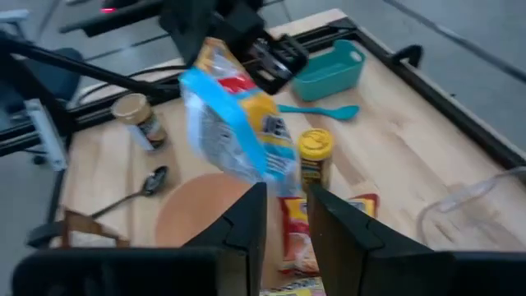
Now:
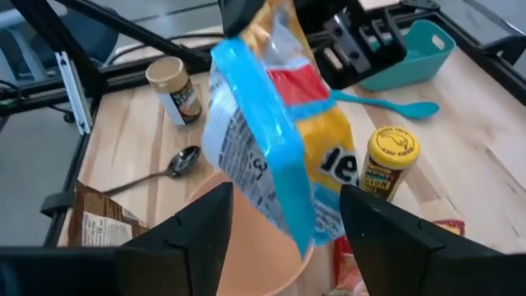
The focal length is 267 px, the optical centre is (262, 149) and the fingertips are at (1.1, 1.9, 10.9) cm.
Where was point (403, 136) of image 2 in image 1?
[320, 134]
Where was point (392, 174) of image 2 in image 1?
[318, 165]
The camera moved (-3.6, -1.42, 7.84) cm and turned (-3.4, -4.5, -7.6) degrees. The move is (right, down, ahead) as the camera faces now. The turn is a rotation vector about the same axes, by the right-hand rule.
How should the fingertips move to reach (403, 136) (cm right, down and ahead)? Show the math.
In image 1: (320, 134)
Lens distortion: small
Corrected for the turn = (320, 134) rotated by (3.4, 4.5, 7.6) degrees = (345, 127)
Disparity in x = 345 − 403 = -58 px
Pixels from centre = 345 − 262 = 83 px
Depth = (focal length × move right − pixels from centre × move ahead) / disparity = (267 × (-3.6) − 83 × 7.84) / (-58) = (-961.2 − 650.72) / (-58) = -1611.92 / (-58) = 27.8 cm
Right of the camera = (x − centre x) × depth / focal length = (403 − 262) × 27.8 / 267 = 14.7 cm
Down from the camera = (y − centre y) × depth / focal length = (136 − 149) × 27.8 / 267 = -1.4 cm
Offset = (right, down, depth) − fingertips = (14.7, -1.4, 27.8) − (1.1, 1.9, 10.9) = (13.6, -3.3, 16.9) cm
Between the fingers? no
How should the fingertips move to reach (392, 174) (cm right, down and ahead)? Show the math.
In image 1: (318, 165)
Lens distortion: small
Corrected for the turn = (318, 165) rotated by (3.4, 4.5, 7.6) degrees = (338, 158)
Disparity in x = 338 − 392 = -54 px
Pixels from centre = 338 − 262 = 76 px
Depth = (focal length × move right − pixels from centre × move ahead) / disparity = (267 × (-3.6) − 76 × 7.84) / (-54) = (-961.2 − 595.84) / (-54) = -1557.04 / (-54) = 28.8 cm
Right of the camera ≈ 14.2 cm
Down from the camera ≈ 2.8 cm
Offset = (right, down, depth) − fingertips = (14.2, 2.8, 28.8) − (1.1, 1.9, 10.9) = (13.1, 0.9, 17.9) cm
Between the fingers? no
